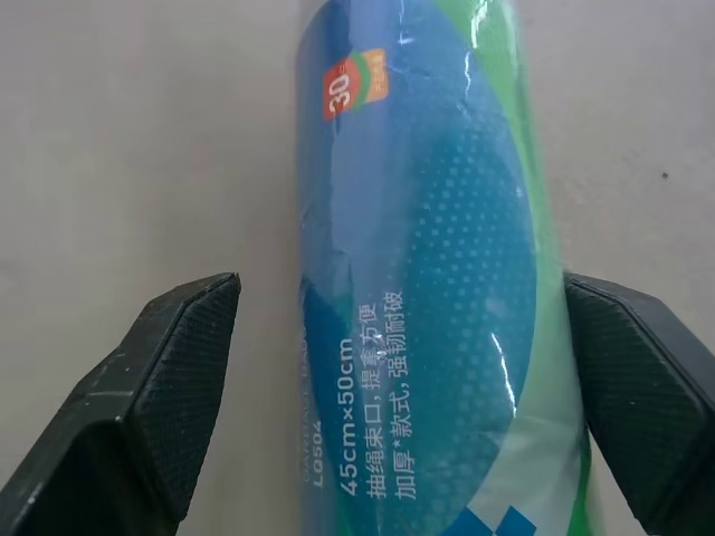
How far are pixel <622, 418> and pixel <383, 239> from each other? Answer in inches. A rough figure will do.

2 inches

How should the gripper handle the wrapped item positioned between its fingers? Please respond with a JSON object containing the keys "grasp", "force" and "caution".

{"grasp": "close both fingers evenly on the opposite long sides", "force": "gentle to moderate", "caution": "the glossy plastic wrapping may slip or wrinkle"}

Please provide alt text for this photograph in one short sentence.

A blue and green plastic-wrapped roll lies on a pale surface between two black gripper fingers.

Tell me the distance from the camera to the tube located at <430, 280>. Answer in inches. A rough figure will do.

3 inches

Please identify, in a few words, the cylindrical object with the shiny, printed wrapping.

A packaged roll of drawstring bags

